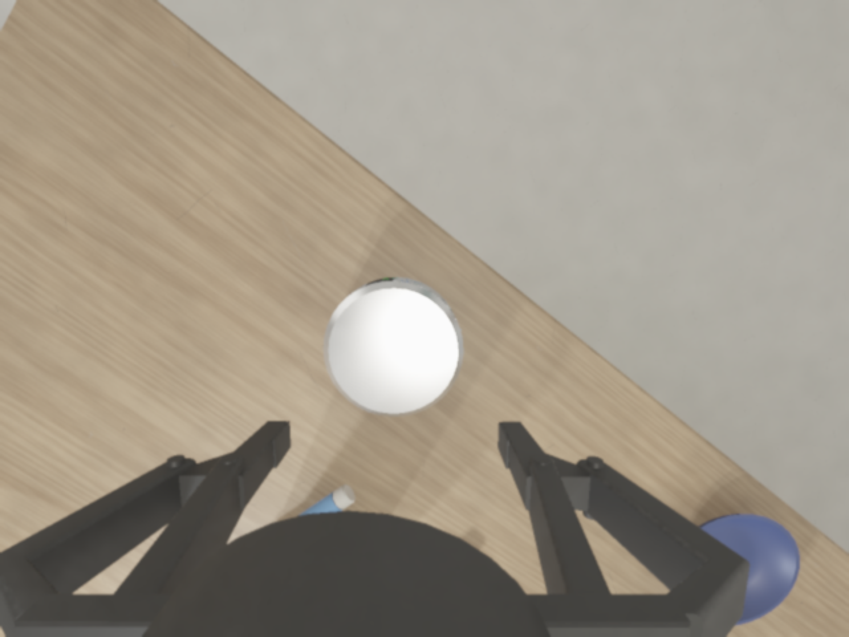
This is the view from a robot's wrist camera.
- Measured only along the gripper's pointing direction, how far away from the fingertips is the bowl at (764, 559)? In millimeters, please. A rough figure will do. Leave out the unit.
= 131
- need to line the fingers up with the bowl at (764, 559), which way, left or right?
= right
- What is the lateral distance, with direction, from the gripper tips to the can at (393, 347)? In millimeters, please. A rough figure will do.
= left 7
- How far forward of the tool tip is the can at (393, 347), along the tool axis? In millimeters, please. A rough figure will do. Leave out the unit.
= 94
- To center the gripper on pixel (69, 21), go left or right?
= left
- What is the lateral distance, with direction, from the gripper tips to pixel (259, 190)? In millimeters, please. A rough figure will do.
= left 93
